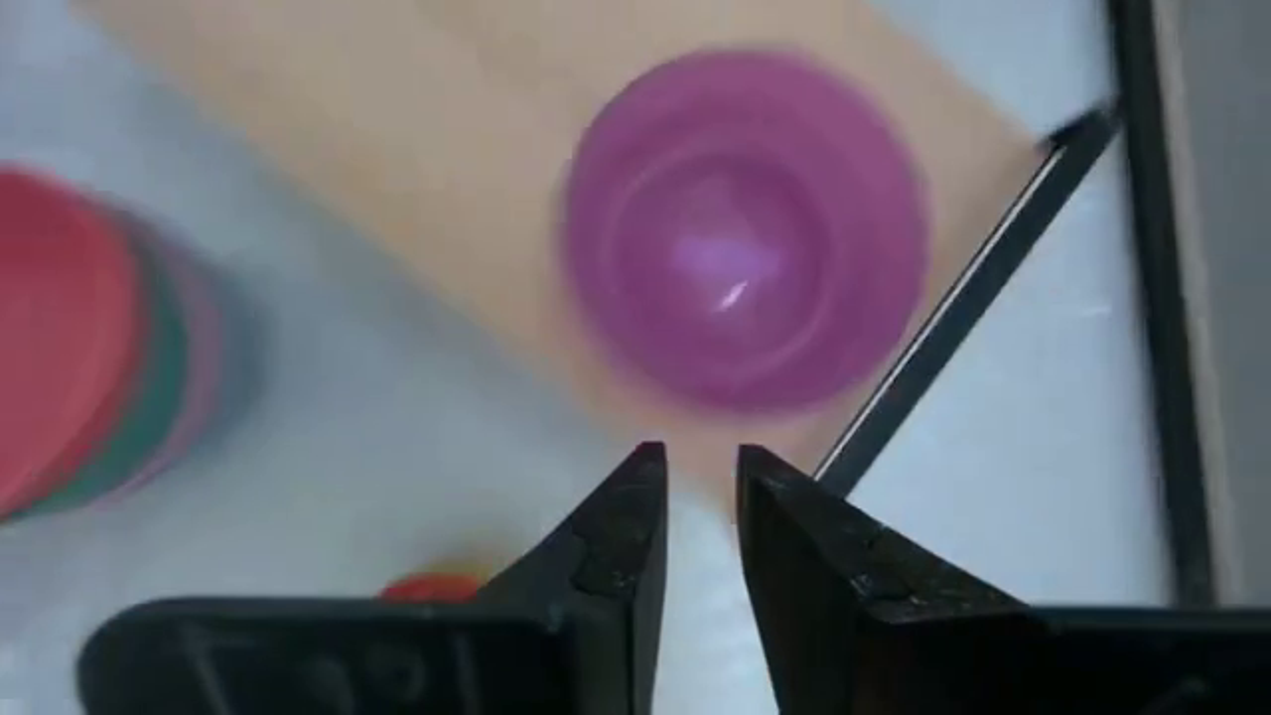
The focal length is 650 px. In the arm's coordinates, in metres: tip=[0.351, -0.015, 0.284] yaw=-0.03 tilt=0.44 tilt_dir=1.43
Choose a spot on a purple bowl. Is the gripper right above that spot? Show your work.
Purple bowl: at (745, 229)
Spot straight below the gripper: (633, 428)
Gap right in the image ≈ 0.039 m
Gap up in the image ≈ 0.082 m
Image right, in the arm's axes = (cos(yaw), sin(yaw)) = (cos(-0.03), sin(-0.03)) = (1.000, -0.030)
Image up, in the arm's axes = (-sin(yaw), cos(yaw)) = (0.030, 1.000)
Move = gap right · image right + gap up · image up = 0.039 · (1.000, -0.030) + 0.082 · (0.030, 1.000) = (0.041, 0.081) m
Goal = tip + move = (0.351, -0.015) + (0.041, 0.081) = (0.392, 0.066) m
Distance to move = √(0.041² + 0.081²) = 0.091 m
Lined up (within 0.02 m)? 0.091 ≥ 0.02, so no
